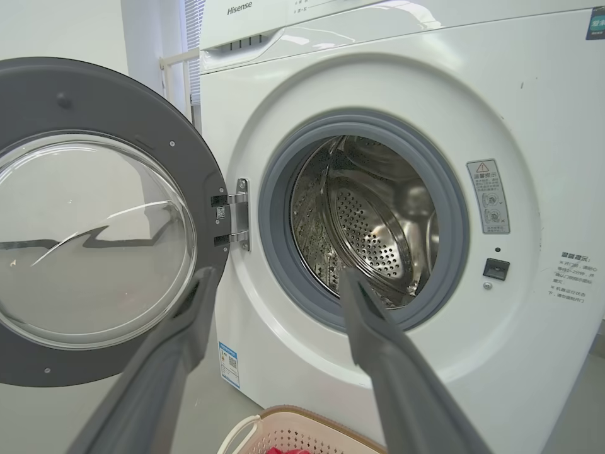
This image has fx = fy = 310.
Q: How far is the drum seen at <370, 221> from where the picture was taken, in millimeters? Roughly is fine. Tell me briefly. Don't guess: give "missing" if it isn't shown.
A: Roughly 789 mm from the viewpoint.
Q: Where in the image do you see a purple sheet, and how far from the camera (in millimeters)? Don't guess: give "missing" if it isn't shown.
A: missing
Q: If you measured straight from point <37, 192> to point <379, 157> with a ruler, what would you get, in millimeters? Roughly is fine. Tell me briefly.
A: Estimated: 626 mm.
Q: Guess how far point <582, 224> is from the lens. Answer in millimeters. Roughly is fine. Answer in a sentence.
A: Point <582, 224> sits about 303 mm away.
